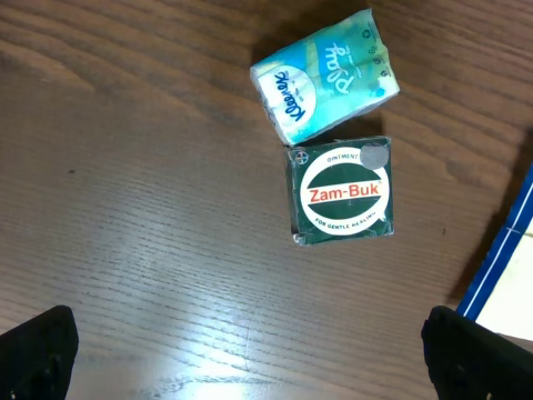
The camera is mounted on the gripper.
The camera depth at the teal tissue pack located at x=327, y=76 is 20.2 centimetres.
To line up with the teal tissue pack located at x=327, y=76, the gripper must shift right.
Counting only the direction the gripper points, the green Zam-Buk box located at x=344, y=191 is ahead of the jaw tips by 13.3 centimetres.
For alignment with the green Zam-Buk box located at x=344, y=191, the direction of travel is right.
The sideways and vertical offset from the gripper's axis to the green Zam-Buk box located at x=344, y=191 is 6.1 centimetres to the right and 2.1 centimetres down.
